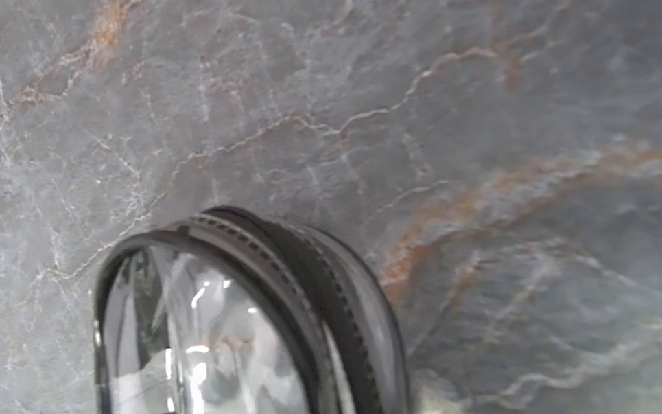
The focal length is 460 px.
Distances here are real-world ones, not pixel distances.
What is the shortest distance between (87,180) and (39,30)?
0.053 m

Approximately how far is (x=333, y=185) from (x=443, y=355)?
47 mm

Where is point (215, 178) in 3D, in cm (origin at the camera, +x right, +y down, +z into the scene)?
(-3.5, -0.8, 13.2)

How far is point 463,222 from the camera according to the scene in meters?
0.111

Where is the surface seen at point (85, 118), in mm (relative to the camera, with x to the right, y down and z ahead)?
(-85, -29, 148)

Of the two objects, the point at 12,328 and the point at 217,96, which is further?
the point at 12,328

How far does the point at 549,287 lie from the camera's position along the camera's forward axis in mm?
107

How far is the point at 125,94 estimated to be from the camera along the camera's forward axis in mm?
140

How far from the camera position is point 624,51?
0.097m

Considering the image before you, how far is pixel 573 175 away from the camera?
0.103 meters

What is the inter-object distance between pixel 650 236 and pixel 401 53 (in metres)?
0.060

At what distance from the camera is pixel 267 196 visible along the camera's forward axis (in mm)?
127

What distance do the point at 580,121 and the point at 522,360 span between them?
0.049m

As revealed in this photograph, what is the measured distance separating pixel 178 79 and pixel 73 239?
0.073 meters

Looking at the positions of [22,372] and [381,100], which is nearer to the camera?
[381,100]

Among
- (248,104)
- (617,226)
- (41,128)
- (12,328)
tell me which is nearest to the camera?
(617,226)

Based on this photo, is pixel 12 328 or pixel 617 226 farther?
pixel 12 328

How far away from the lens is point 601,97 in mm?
99

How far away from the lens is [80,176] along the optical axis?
0.498 ft

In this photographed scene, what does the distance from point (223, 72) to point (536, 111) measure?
0.254 feet

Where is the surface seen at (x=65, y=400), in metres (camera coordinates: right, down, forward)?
(-0.107, 0.073, 0.171)

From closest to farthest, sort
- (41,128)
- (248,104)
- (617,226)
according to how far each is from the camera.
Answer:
(617,226), (248,104), (41,128)

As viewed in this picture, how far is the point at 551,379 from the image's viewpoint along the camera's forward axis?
0.109m
